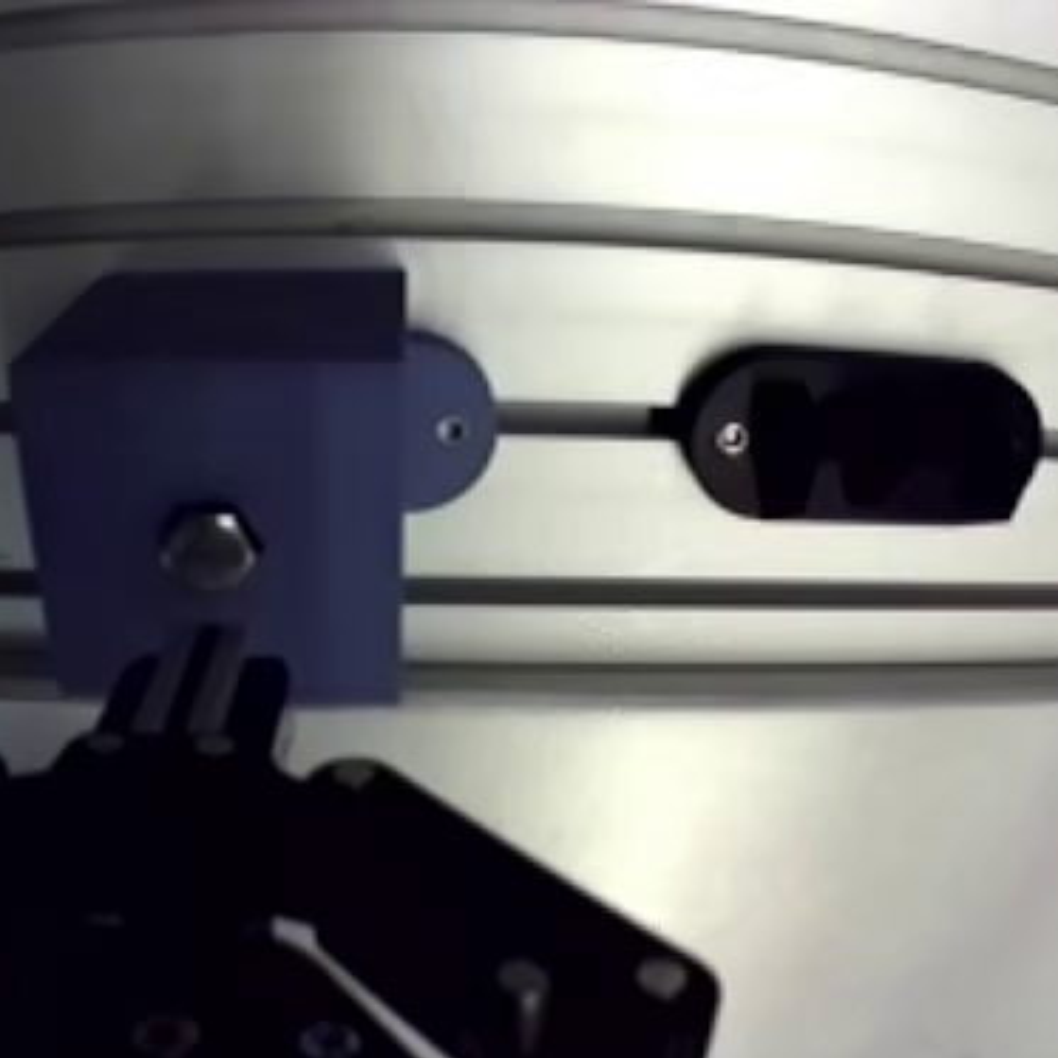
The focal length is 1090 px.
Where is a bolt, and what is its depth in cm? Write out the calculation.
Pixel: (211, 546)
Edge pixels: (167, 525), (253, 568)
Span in the image = √((253 − 167)² + (568 − 525)²) = 96 px
Physical span ≈ 1.8 cm
Depth = focal length × physical span / span in the image = 1090 × 1.8 / 96 = 20.4 cm
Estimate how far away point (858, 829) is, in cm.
32.3
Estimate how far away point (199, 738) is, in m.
0.14
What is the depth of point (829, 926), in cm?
34.5
